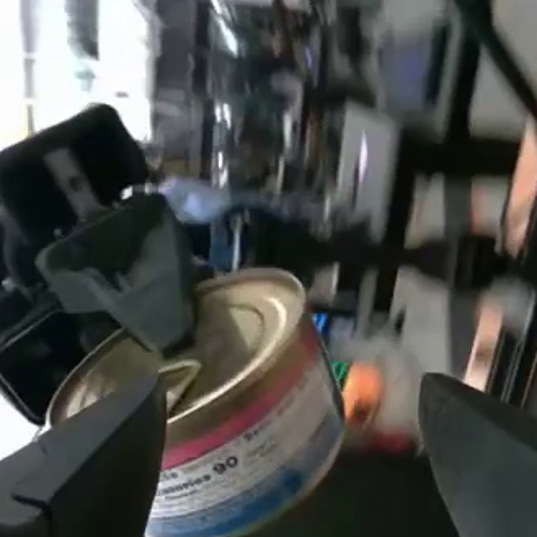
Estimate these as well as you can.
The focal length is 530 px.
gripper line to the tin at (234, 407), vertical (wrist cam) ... Down 1.5 cm.
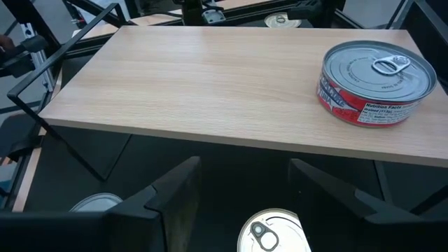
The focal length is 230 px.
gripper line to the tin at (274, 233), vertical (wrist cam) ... Down 13.8 cm.
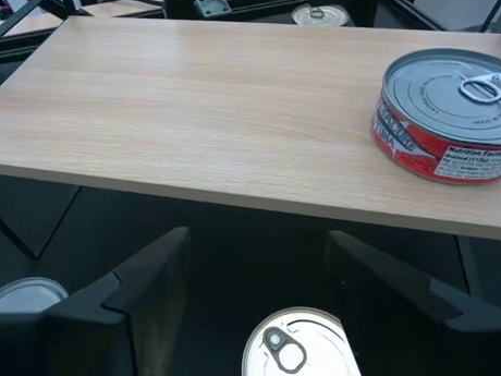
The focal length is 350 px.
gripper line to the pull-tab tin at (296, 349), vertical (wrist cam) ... Down 13.9 cm.
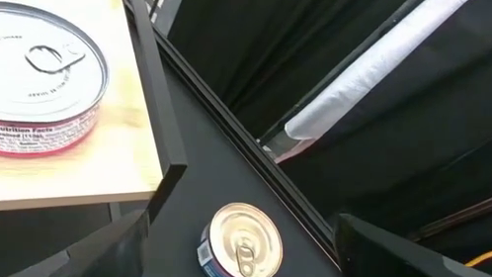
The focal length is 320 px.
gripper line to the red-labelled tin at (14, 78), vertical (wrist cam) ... Up 4.2 cm.
